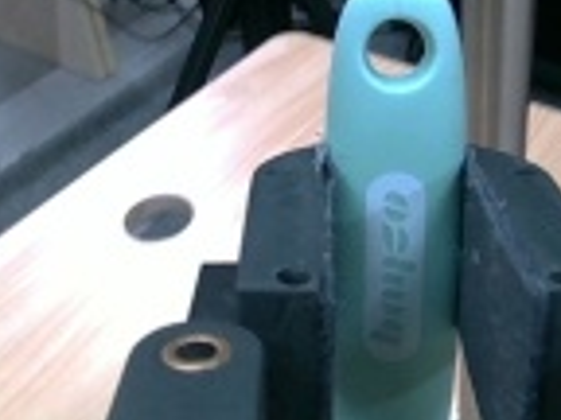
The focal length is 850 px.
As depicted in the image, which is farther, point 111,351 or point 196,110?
point 196,110

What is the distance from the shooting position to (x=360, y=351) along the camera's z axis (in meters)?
0.108

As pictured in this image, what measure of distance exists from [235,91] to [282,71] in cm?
4.4

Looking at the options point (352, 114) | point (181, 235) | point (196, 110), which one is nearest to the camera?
point (352, 114)

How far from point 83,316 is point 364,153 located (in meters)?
0.465

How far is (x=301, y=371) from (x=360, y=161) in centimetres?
2.7

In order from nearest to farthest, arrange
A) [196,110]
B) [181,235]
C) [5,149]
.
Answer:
1. [181,235]
2. [196,110]
3. [5,149]

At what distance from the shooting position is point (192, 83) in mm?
1491

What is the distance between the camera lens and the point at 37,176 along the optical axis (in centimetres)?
172.1

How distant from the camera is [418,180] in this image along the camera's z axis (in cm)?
9.4

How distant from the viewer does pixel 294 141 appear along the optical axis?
639 mm

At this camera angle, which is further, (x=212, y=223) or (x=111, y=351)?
(x=212, y=223)

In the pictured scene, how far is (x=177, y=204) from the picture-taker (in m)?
0.603

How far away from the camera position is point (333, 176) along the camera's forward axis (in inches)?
3.82

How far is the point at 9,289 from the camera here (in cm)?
56.1

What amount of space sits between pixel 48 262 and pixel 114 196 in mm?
71

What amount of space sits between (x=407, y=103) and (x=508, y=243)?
19 millimetres

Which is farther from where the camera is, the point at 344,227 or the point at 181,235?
the point at 181,235

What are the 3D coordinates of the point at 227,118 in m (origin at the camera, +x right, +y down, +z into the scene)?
(-0.041, -0.073, 0.669)

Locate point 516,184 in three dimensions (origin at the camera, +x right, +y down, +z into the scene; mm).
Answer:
(26, -3, 94)

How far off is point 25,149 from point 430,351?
1781 mm

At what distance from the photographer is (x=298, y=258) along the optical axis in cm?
8.0

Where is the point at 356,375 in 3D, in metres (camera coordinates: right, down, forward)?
(0.010, 0.021, 0.111)
